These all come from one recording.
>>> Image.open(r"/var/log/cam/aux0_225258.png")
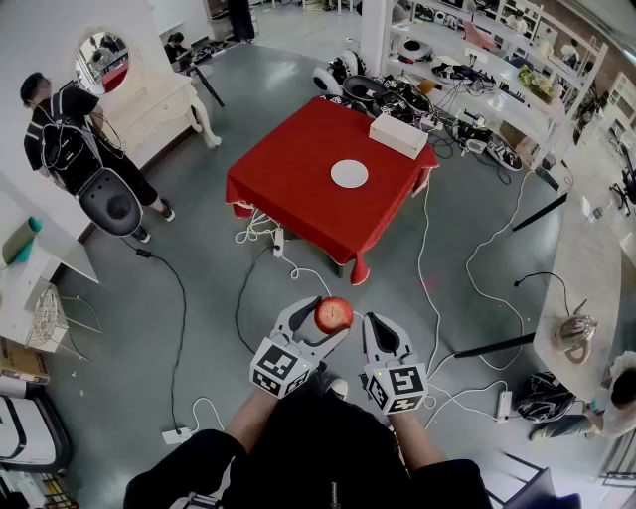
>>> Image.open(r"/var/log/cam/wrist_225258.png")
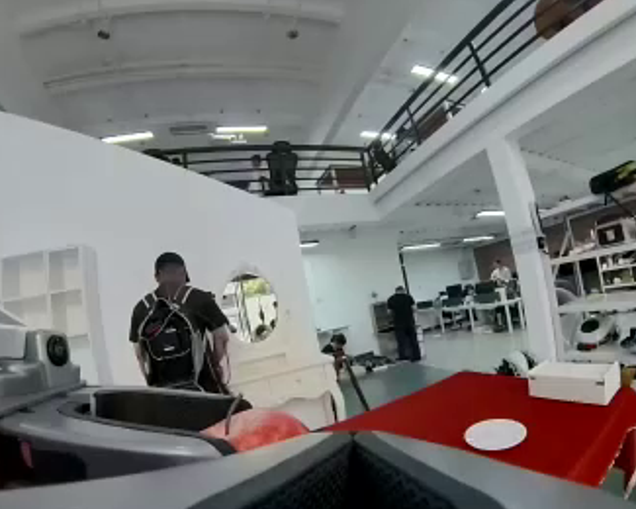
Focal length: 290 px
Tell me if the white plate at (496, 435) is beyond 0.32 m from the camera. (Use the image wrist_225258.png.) yes
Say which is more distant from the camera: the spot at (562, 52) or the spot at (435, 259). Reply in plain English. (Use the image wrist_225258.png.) When the spot at (562, 52) and the spot at (435, 259) are compared by camera distance, the farther is the spot at (435, 259).
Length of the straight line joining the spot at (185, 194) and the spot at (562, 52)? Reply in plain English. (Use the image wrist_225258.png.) The 3D distance between the spot at (185, 194) and the spot at (562, 52) comes to 3.19 m.
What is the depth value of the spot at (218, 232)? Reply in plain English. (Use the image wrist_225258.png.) The range from the camera to the spot at (218, 232) is 2.46 m.
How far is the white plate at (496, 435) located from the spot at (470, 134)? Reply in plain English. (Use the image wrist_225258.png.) Taking depth into account, the white plate at (496, 435) and the spot at (470, 134) are 2.97 m apart.
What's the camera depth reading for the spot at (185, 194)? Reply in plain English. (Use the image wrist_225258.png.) The estimated depth of the spot at (185, 194) from the camera is 2.45 m.
